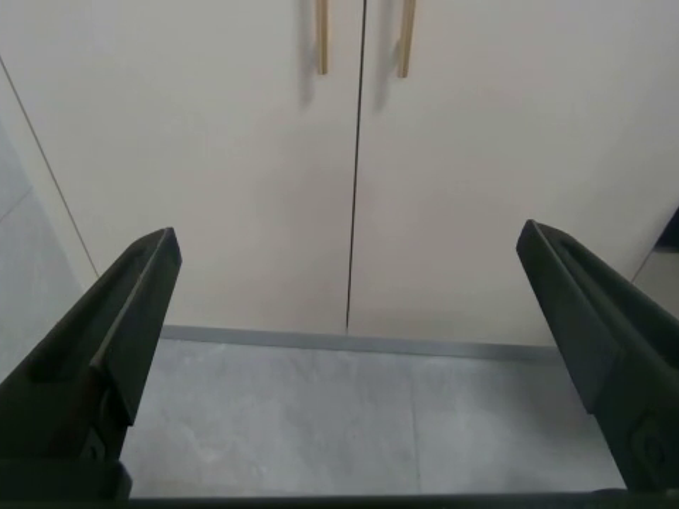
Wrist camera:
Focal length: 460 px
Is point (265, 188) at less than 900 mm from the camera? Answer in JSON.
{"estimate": true}
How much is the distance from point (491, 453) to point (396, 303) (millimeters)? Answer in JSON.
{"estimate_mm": 284}
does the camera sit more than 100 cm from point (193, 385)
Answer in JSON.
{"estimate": false}
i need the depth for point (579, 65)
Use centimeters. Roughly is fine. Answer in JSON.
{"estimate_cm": 46}
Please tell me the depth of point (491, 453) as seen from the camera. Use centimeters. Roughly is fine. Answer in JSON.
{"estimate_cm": 72}
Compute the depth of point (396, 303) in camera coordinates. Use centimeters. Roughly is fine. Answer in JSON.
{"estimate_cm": 70}
